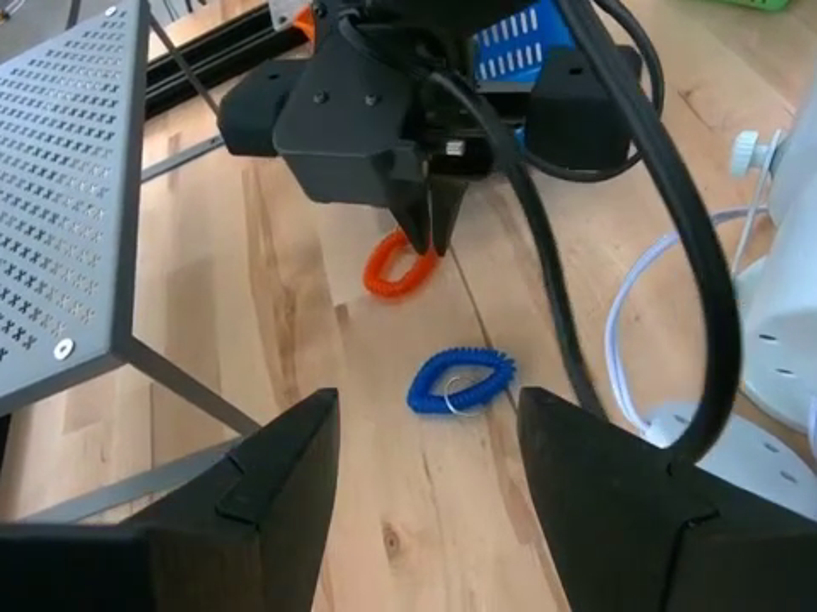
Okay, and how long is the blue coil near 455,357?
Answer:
5.4 centimetres
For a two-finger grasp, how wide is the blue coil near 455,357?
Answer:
3.6 centimetres
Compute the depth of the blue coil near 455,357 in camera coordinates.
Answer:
31.3 centimetres
